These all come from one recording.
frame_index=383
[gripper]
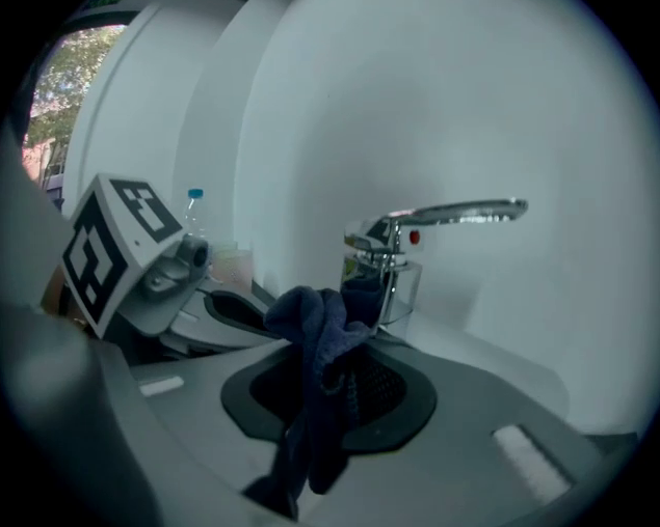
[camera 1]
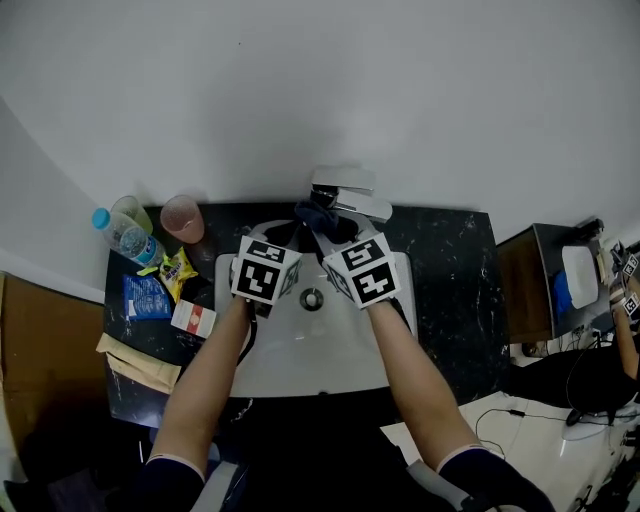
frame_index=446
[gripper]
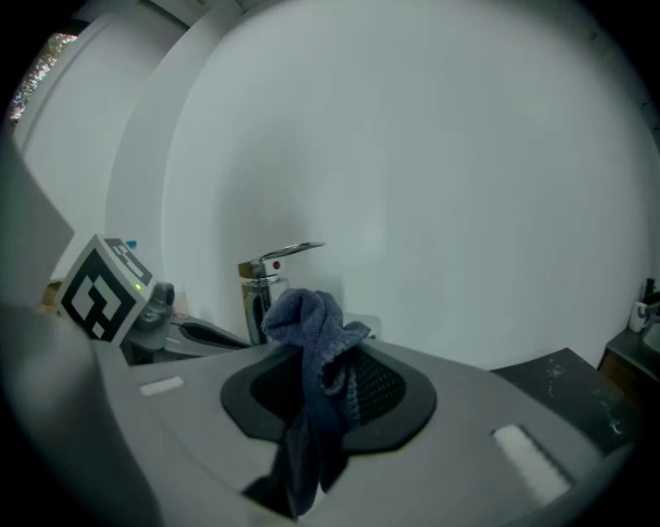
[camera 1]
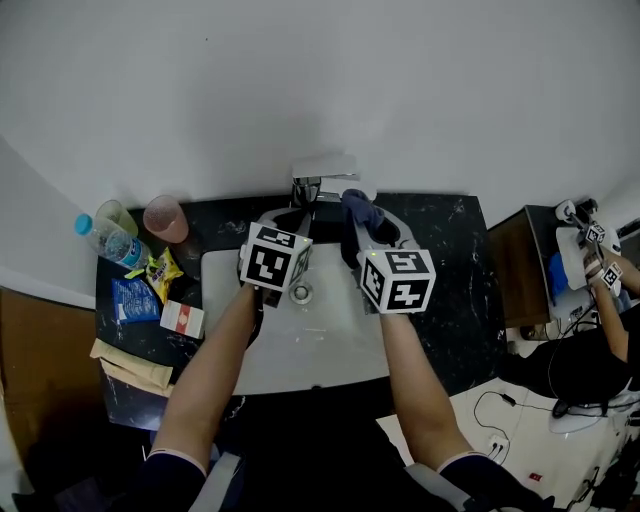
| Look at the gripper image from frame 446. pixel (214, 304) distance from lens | 31 cm. |
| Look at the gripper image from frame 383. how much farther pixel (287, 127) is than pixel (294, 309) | 15 cm. |
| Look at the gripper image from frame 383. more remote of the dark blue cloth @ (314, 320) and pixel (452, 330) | Pixel (452, 330). |
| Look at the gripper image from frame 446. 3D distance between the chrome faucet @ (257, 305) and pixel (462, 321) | 26 cm. |
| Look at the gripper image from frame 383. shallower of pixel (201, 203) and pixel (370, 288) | Pixel (370, 288). |
